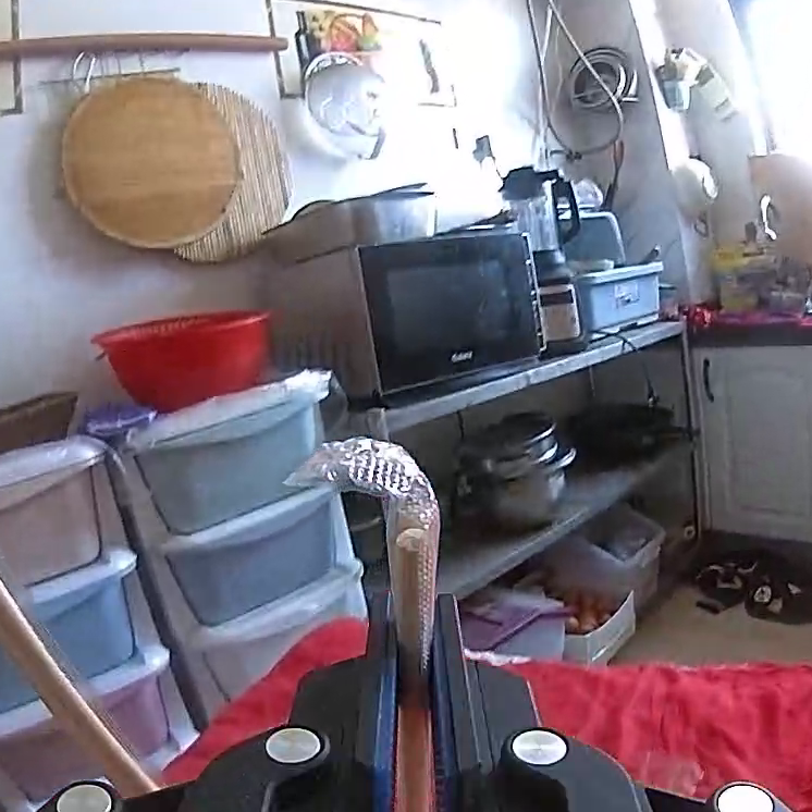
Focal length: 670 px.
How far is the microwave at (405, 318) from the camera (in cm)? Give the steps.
Real span: about 25.9 cm
Edges: (395, 241), (415, 388)
Span in the image = sqrt((415 - 395)^2 + (388 - 241)^2) = 148 px
Depth = focal length * real span / span in the image = 670 * 25.9 / 148 = 117.2 cm
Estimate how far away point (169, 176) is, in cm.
115.5
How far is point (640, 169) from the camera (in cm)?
201.3
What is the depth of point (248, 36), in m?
1.26
